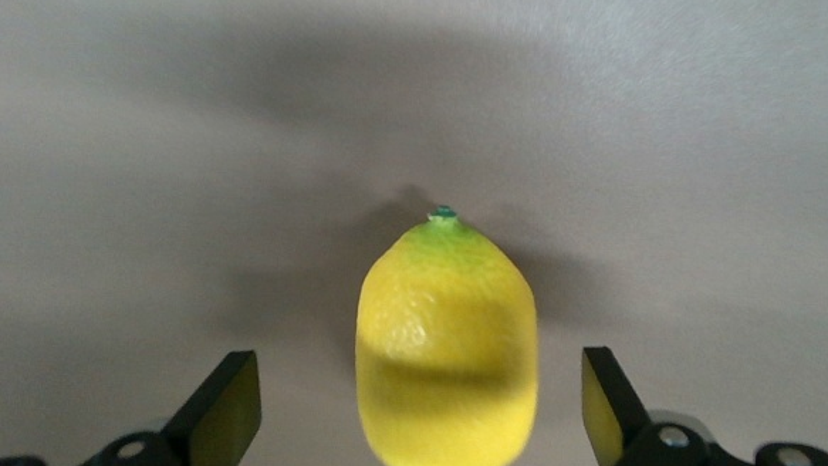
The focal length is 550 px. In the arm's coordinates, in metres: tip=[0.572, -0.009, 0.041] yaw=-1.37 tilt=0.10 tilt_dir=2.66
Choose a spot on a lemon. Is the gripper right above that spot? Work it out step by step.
Lemon: pixel (448, 350)
Where the gripper would land: (421, 355)
Error right in the picture ≈ 0.009 m
Error up in the picture ≈ 0.014 m
Picture right, in the arm's axes = (cos(yaw), sin(yaw)) = (cos(-1.37), sin(-1.37)) = (0.199, -0.980)
Picture up, in the arm's axes = (-sin(yaw), cos(yaw)) = (0.980, 0.199)
Move = error right × picture right + error up × picture up = 0.009 × (0.199, -0.980) + 0.014 × (0.980, 0.199) = (0.016, -0.006) m
Target = tip + move = (0.572, -0.009) + (0.016, -0.006) = (0.588, -0.015) m
Length of the move = √(0.016² + (-0.006)²) = 0.017 m
Lined up (within 0.02 m)? 0.017 < 0.02, so yes
